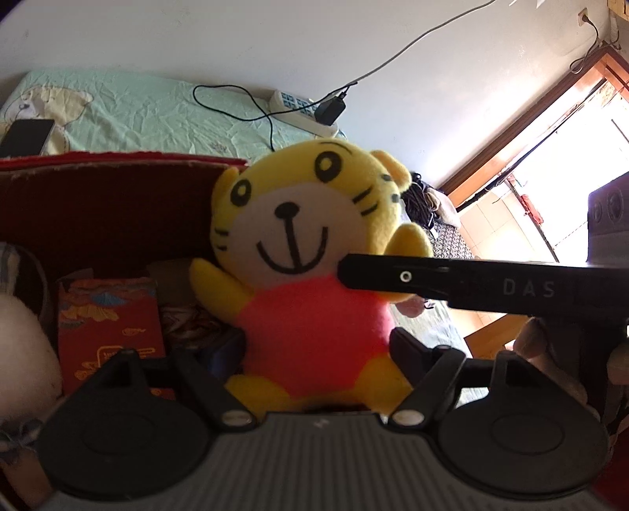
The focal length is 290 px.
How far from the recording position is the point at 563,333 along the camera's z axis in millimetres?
103

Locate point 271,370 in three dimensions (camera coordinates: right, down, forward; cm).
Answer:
(-2.7, 5.5, 13.9)

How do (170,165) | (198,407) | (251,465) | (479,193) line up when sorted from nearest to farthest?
(251,465) < (198,407) < (170,165) < (479,193)

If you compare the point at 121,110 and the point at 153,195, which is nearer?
the point at 153,195

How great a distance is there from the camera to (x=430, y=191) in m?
1.222

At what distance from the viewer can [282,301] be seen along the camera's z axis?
14.5 centimetres

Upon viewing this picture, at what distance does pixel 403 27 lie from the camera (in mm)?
521

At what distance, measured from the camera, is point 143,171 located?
148mm

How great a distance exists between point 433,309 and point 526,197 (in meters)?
2.183

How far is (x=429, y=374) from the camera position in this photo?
0.264ft

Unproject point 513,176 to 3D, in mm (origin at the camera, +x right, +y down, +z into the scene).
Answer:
(1364, -606, 1721)

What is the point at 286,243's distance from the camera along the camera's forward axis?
0.482 ft

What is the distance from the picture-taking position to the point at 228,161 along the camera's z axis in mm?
192

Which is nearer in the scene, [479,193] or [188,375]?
[188,375]

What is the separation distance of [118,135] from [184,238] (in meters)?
0.225

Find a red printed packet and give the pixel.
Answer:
(110, 314)

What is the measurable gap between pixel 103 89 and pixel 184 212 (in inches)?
14.25

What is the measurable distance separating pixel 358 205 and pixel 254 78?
0.554 m
